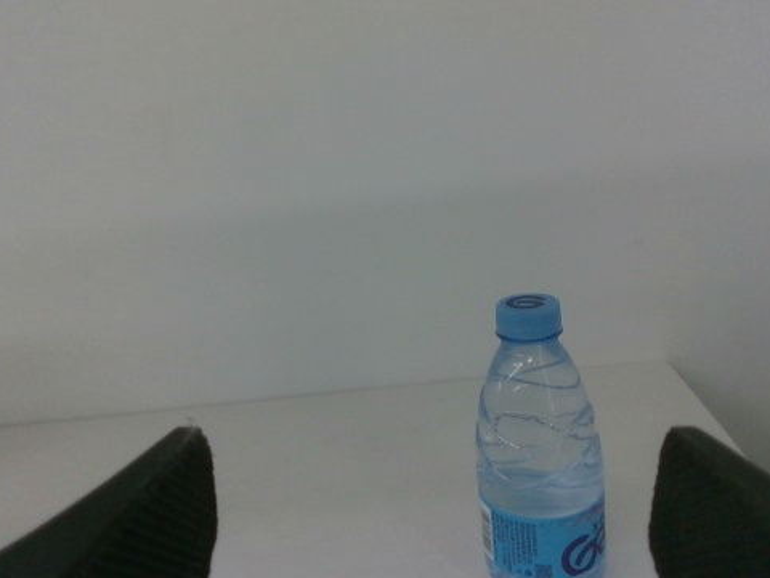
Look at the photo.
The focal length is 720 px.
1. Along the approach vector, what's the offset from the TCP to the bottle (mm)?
Around 207 mm to go.
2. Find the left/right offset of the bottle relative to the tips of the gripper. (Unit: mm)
Just about 63 mm to the right.
